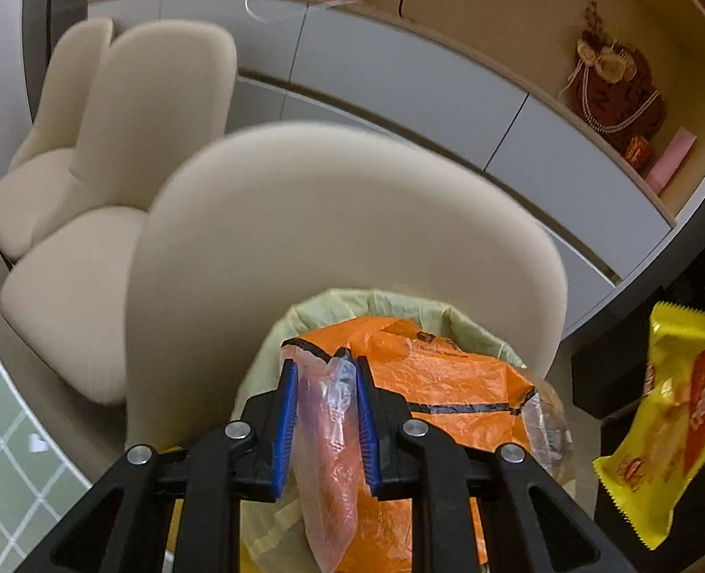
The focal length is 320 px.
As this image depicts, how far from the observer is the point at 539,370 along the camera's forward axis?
0.262 m

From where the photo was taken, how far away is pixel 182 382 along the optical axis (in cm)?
23.0

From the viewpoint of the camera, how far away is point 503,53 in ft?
1.866

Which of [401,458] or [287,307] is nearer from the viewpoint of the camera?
[401,458]

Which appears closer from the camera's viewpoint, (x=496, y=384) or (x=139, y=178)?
(x=496, y=384)

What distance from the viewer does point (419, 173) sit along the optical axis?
20.3 centimetres

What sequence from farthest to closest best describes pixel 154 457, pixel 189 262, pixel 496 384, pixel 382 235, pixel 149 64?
pixel 149 64 → pixel 382 235 → pixel 189 262 → pixel 496 384 → pixel 154 457

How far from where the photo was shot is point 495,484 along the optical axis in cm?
6.3

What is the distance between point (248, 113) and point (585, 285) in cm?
84.2

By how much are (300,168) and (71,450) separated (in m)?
1.017

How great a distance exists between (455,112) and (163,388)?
581mm

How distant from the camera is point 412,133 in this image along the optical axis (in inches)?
21.35

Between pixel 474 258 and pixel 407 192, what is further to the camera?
pixel 474 258

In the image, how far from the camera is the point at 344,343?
12.6 cm

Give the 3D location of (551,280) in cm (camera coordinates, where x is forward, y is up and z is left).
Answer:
(23.2, 0.6, -16.7)

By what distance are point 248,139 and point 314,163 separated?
0.145ft

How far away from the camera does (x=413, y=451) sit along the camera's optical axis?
0.239ft

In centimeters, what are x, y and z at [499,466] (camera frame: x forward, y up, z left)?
(6.4, -4.4, -3.7)

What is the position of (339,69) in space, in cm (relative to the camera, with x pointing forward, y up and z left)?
(49.9, 40.3, 1.5)

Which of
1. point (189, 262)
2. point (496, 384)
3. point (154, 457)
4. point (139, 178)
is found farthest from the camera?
point (139, 178)

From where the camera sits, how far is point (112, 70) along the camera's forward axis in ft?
1.354

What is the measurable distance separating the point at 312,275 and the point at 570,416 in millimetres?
1705

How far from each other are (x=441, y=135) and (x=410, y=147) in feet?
1.259
